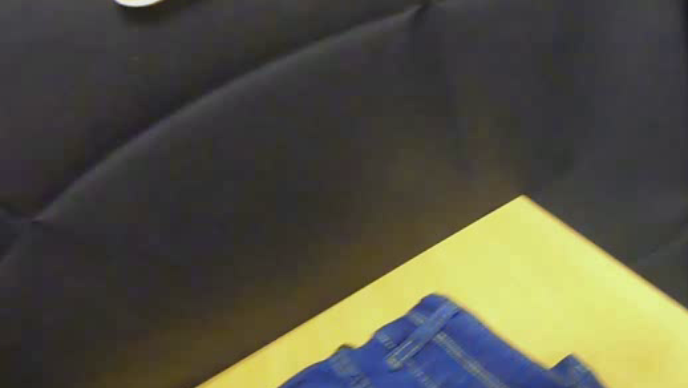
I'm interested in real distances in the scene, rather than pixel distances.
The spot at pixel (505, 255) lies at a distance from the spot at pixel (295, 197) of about 17 centimetres.
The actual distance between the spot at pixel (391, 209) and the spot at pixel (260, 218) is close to 10 centimetres.
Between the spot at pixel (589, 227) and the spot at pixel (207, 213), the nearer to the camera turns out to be the spot at pixel (207, 213).
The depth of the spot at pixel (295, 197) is 30 centimetres.
